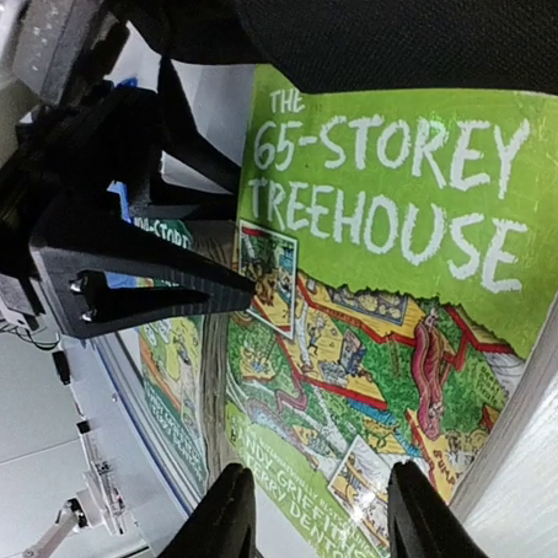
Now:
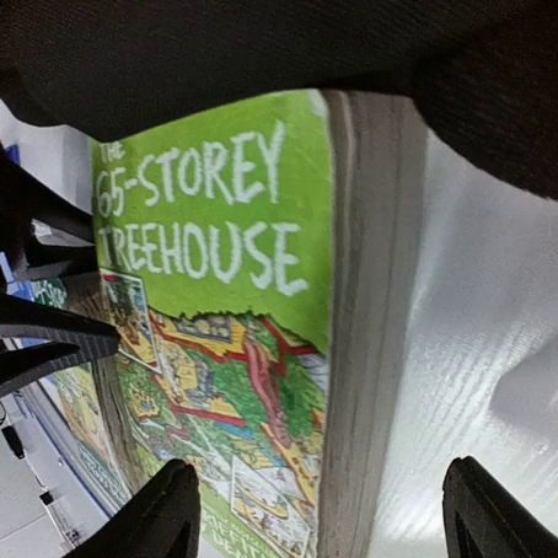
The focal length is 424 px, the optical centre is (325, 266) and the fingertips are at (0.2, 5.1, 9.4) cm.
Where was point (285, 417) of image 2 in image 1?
[442, 409]
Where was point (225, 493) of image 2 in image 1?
[328, 470]
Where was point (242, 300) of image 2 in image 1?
[430, 285]
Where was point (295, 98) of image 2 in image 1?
[555, 104]
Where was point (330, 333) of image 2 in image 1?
[537, 338]
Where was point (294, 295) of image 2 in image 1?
[500, 293]
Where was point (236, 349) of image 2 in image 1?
[405, 332]
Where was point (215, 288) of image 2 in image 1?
[398, 267]
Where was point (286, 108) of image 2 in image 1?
[540, 110]
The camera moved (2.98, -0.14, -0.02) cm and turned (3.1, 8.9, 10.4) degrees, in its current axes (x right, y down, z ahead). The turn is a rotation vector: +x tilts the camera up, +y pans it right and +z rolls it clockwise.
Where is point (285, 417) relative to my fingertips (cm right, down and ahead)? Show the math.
Same point in image 1: (442, 409)
Lens distortion: too large to triangulate
Depth ≈ 10.8 cm
Right of the camera ≈ -1.1 cm
Down from the camera ≈ 4.0 cm
Offset = (right, down, depth) - fingertips = (-1.1, 4.0, 10.8) - (0.2, 5.1, 9.4) = (-1.3, -1.1, 1.4) cm
Is that point where the fingertips would close? no
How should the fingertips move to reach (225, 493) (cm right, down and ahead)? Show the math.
Same point in image 1: (328, 470)
Lens distortion: too large to triangulate
Depth ≈ 14.5 cm
Right of the camera ≈ -3.9 cm
Down from the camera ≈ 8.8 cm
Offset = (right, down, depth) - fingertips = (-3.9, 8.8, 14.5) - (0.2, 5.1, 9.4) = (-4.1, 3.7, 5.1) cm
Is that point where the fingertips would close? no
